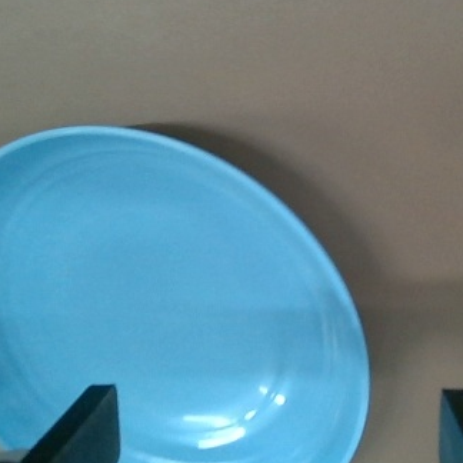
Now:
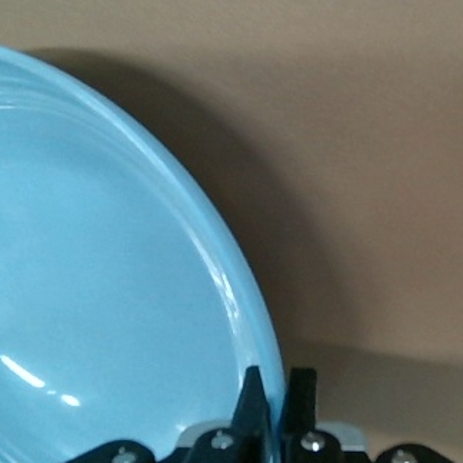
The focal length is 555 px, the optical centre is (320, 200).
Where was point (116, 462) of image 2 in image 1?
on the gripper
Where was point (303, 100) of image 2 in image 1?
[336, 102]
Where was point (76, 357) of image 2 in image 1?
[162, 332]
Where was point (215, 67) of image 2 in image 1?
[268, 86]
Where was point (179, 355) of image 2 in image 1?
[251, 311]
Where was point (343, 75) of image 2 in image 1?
[364, 80]
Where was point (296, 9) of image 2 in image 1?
[326, 39]
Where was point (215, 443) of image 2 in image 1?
on the gripper
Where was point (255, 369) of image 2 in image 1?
on the gripper
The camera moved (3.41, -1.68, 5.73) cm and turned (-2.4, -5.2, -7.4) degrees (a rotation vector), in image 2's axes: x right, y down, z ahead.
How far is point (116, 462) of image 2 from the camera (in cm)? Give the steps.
In image 1: it moves with the camera, so can't triangulate
Depth ≈ 10.8 cm
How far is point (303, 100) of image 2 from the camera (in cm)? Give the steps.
In image 1: (336, 102)
Lens distortion: small
With the camera's turn undone = (336, 102) rotated by (2.4, 5.2, 7.4) degrees = (401, 83)
Shift in x = 401 − 303 = 98 px
Pixels from centre = 401 − 320 = 81 px
Depth = (focal length × move right − pixels from centre × move ahead) ÷ shift = (555 × 3.41 − 81 × 5.73) ÷ 98 = (1892.55 − 464.13) ÷ 98 = 1428.42 ÷ 98 = 14.6 cm
